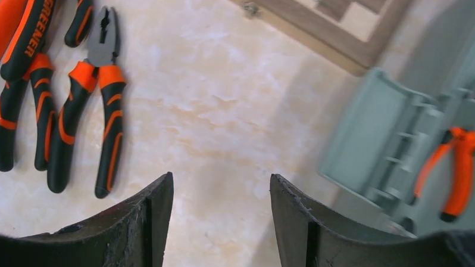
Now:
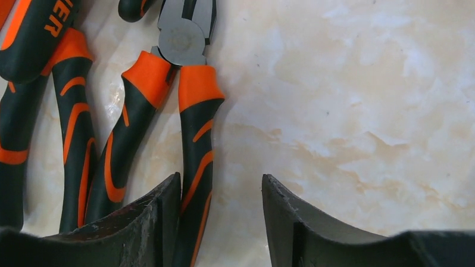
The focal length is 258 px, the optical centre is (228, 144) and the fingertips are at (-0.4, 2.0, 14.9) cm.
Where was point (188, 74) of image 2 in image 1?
[103, 70]
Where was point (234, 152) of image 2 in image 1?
[137, 114]
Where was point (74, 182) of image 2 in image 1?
[42, 133]
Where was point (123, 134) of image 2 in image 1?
[70, 105]
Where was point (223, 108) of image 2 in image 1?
[129, 90]
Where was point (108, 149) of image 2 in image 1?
[61, 113]
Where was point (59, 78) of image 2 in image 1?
[34, 79]
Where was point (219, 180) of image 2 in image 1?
[129, 130]
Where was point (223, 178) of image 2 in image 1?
[132, 129]
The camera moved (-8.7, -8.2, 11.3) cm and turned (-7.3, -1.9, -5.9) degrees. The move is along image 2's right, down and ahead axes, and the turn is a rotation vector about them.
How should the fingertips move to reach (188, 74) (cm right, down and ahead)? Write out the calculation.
Same point in image 1: (103, 70)
Lens distortion: small
Corrected for the turn = (103, 70) rotated by (7.3, 1.9, 5.9) degrees = (118, 22)
Parallax in x = 118 − 188 = -70 px
Pixels from centre = 118 − 228 = -110 px
Depth = (focal length × move right − pixels from centre × move ahead) ÷ parallax = (258 × (-8.7) − (-110) × 11.3) ÷ (-70) = (-2244.6 − (-1243)) ÷ (-70) = -1001.6 ÷ (-70) = 14.3 cm
Right of the camera = (x − centre x) × depth ÷ focal length = (188 − 228) × 14.3 ÷ 258 = -2.2 cm
Down from the camera = (y − centre y) × depth ÷ focal length = (74 − 144) × 14.3 ÷ 258 = -3.9 cm
Offset = (right, down, depth) − fingertips = (-2.2, -3.9, 14.3) − (-0.4, 2.0, 14.9) = (-1.8, -5.9, -0.6) cm
Is that point where the fingertips would close? no
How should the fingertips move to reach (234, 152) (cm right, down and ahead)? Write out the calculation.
Same point in image 1: (137, 114)
Lens distortion: small
Corrected for the turn = (137, 114) rotated by (7.3, 1.9, 5.9) degrees = (150, 72)
Parallax in x = 150 − 234 = -84 px
Pixels from centre = 150 − 228 = -78 px
Depth = (focal length × move right − pixels from centre × move ahead) ÷ parallax = (258 × (-8.7) − (-78) × 11.3) ÷ (-84) = (-2244.6 − (-881.4)) ÷ (-84) = -1363.2 ÷ (-84) = 16.2 cm
Right of the camera = (x − centre x) × depth ÷ focal length = (234 − 228) × 16.2 ÷ 258 = 0.4 cm
Down from the camera = (y − centre y) × depth ÷ focal length = (152 − 144) × 16.2 ÷ 258 = 0.5 cm
Offset = (right, down, depth) − fingertips = (0.4, 0.5, 16.2) − (-0.4, 2.0, 14.9) = (0.8, -1.5, 1.3) cm
Is that point where the fingertips would close? no
